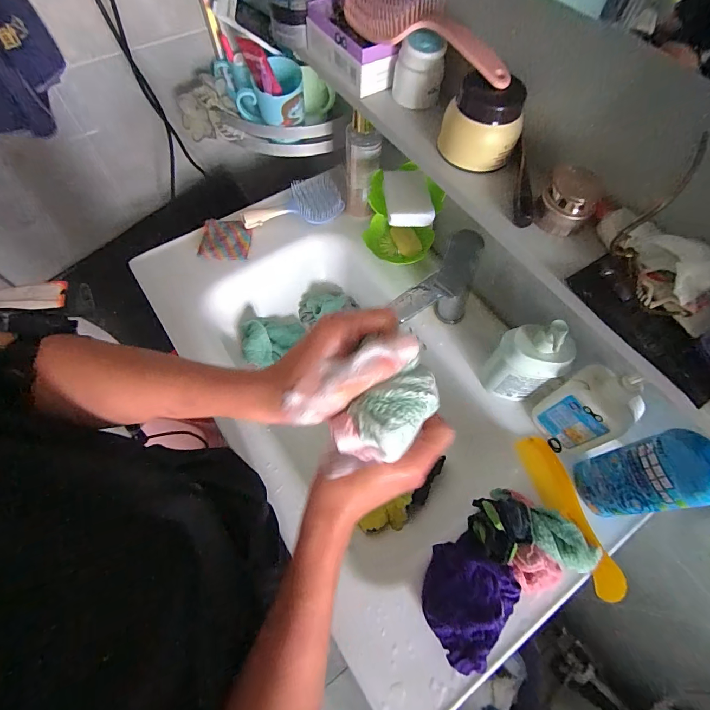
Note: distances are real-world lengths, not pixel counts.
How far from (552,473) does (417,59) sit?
0.535 m

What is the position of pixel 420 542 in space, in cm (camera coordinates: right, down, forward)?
(8.9, 25.4, 51.6)

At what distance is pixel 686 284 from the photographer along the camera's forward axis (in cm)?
30.0

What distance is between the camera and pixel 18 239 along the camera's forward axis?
0.702 metres

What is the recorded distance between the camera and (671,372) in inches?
11.98

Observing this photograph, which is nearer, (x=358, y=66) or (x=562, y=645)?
(x=358, y=66)

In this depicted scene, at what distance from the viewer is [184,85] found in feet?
2.102

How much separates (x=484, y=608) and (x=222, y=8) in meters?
0.886

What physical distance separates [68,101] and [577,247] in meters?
0.767

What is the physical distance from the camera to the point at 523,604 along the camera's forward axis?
1.512ft

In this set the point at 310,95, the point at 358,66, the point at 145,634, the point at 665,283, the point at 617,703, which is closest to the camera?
the point at 145,634

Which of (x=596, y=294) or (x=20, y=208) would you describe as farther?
(x=20, y=208)

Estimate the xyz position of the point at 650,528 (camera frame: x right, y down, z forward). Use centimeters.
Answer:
(44.9, 26.3, 57.8)

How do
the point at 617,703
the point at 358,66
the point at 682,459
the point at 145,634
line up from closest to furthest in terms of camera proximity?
1. the point at 145,634
2. the point at 682,459
3. the point at 358,66
4. the point at 617,703

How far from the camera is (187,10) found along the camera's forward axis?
0.607 metres

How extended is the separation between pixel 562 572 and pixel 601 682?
2.454ft

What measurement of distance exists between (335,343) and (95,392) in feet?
0.635

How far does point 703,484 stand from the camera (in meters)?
0.346

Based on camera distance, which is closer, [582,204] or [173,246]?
[582,204]

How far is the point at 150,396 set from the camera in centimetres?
29.2

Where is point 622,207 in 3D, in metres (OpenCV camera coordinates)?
(0.250, -0.138, 0.356)

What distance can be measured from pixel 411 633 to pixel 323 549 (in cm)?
25.9

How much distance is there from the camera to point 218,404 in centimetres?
28.8
